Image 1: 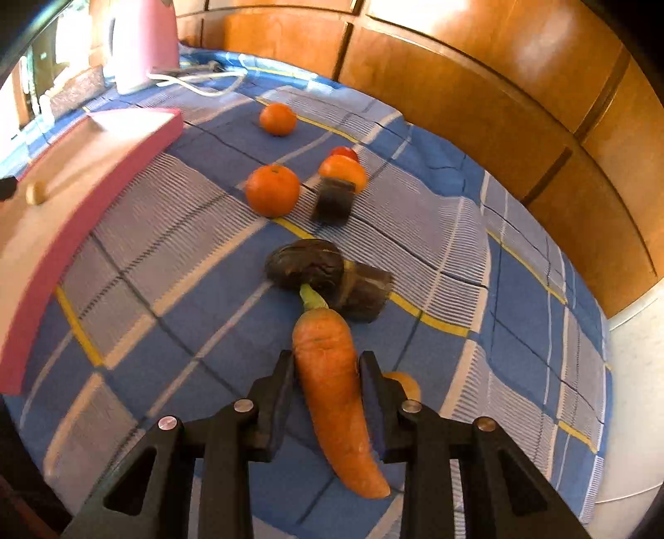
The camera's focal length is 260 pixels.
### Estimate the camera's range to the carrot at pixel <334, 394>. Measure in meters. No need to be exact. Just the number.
0.10

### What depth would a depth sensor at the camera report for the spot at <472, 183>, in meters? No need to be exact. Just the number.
0.27

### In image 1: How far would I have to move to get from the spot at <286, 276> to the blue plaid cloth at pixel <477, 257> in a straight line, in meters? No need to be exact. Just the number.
0.16

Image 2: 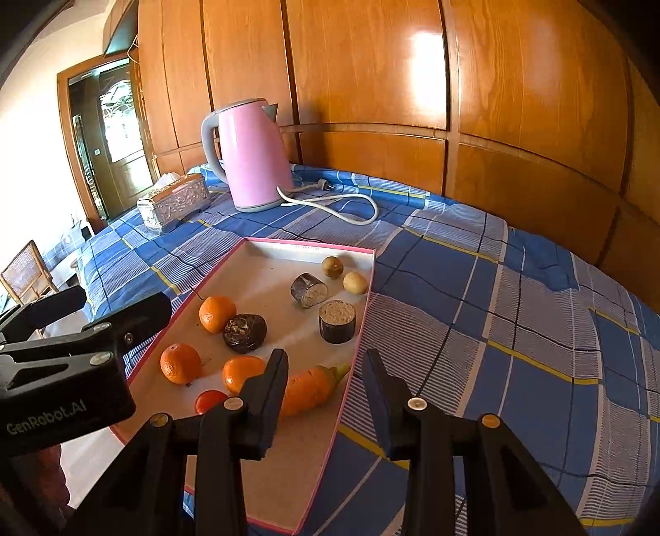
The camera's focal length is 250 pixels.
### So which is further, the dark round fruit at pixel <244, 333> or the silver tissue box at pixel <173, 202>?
silver tissue box

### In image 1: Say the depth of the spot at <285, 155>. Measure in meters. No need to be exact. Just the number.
0.22

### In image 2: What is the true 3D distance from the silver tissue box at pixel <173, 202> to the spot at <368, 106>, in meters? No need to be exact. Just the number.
0.49

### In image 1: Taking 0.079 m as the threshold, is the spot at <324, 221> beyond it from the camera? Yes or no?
yes

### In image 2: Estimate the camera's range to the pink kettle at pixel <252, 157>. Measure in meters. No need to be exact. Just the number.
0.44

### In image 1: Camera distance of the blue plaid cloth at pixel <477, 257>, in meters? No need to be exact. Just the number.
0.19

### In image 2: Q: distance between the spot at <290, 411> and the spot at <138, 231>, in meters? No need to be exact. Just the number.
0.68

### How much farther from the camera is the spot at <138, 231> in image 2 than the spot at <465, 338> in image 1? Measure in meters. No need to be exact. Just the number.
0.41

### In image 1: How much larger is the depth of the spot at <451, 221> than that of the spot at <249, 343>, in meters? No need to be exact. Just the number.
0.09

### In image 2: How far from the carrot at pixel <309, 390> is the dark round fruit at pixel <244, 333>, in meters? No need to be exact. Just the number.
0.09

